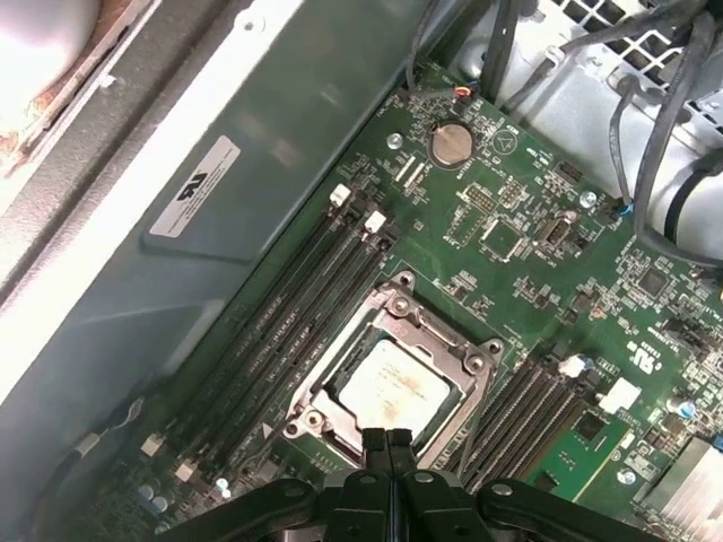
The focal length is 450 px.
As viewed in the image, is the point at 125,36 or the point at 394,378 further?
the point at 125,36

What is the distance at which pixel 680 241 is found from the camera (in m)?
0.23

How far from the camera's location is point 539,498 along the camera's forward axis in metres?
0.10

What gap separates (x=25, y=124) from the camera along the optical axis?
24.4 cm

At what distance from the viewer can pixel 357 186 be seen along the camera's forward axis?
0.22 metres

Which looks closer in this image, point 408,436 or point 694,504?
point 408,436

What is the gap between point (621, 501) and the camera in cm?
22.4

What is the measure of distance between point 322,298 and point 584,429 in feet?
0.45

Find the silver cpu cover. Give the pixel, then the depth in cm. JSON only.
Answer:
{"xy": [446, 340], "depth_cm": 21.8}

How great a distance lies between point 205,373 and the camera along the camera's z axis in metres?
0.22

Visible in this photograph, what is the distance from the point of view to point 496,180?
22.3cm

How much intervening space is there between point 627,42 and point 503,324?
151 mm

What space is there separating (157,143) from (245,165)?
0.06 m

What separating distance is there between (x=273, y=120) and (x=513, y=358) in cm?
16.4

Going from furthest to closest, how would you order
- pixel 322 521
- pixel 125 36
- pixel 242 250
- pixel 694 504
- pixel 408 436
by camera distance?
pixel 125 36, pixel 694 504, pixel 242 250, pixel 408 436, pixel 322 521

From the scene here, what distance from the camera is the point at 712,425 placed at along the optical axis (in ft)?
0.73

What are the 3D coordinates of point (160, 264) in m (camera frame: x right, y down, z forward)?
(-0.056, -0.003, 0.126)

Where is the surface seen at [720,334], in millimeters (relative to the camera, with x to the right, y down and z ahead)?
(182, 30, 223)
